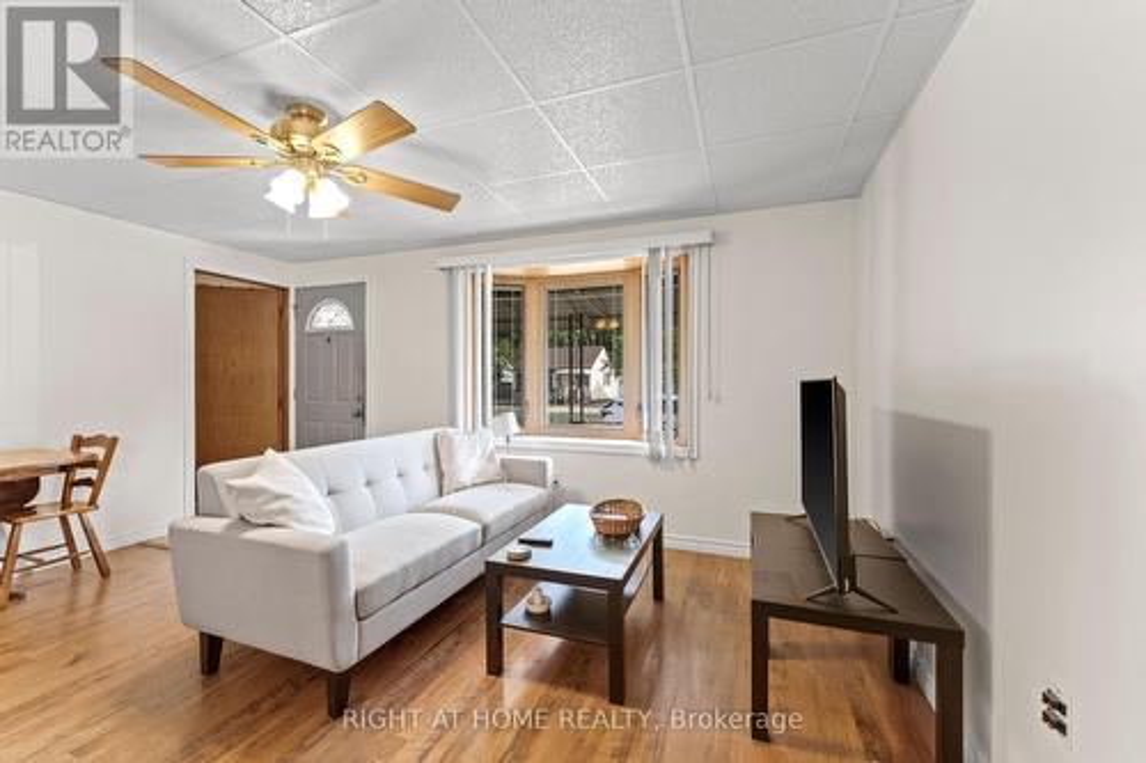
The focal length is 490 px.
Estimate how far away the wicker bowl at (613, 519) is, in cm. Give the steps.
Edge pixels: (589, 514), (644, 514)
True size ~ 26.4 cm
Apparent size = 644 - 589 = 55 px
Depth = focal length * true size / apparent size = 490 * 26.4 / 55 = 235.2 cm
